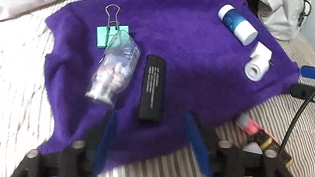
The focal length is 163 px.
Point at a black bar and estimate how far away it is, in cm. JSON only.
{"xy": [151, 89], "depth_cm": 16.5}
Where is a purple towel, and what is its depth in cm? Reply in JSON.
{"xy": [180, 36], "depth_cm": 23.4}
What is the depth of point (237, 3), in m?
0.281
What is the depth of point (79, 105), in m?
0.137
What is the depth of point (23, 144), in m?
0.122
